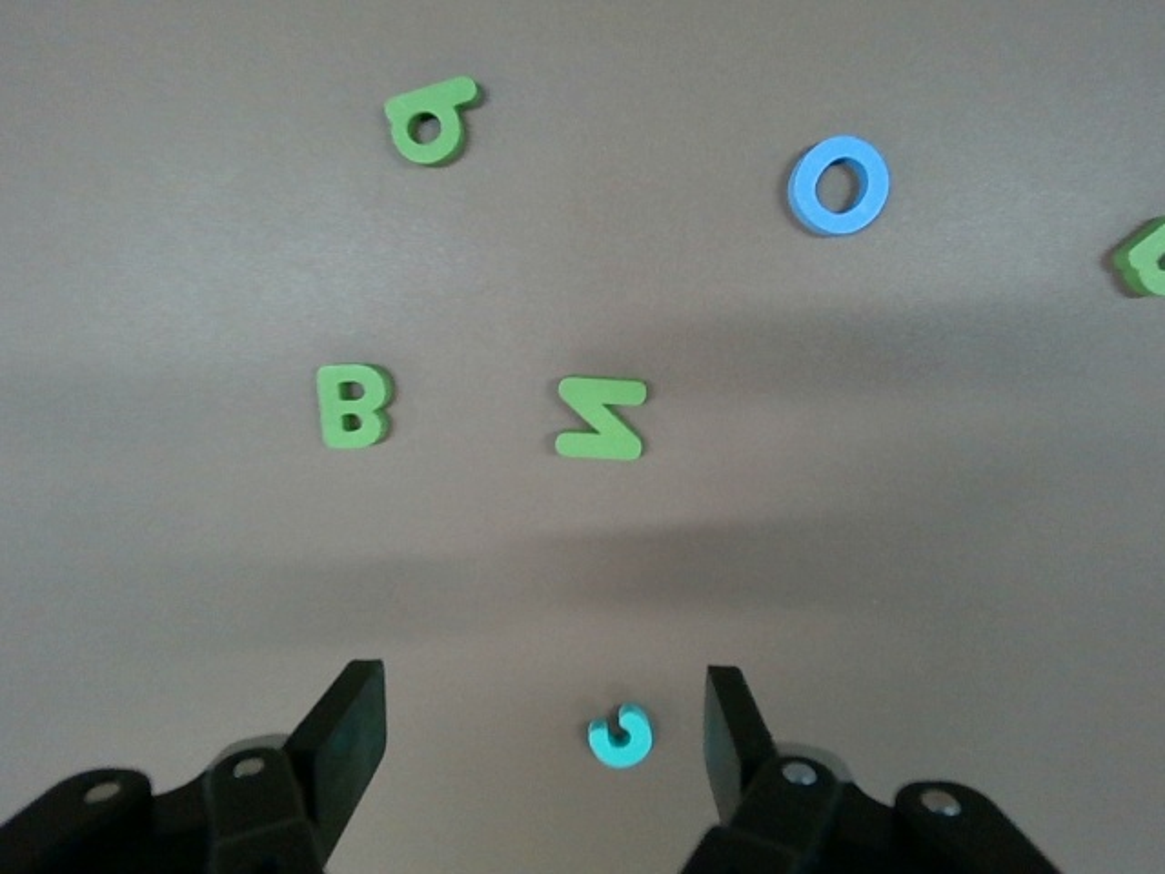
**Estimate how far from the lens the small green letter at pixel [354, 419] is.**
~26.8 centimetres

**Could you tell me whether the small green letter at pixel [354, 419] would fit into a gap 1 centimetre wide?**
Nope

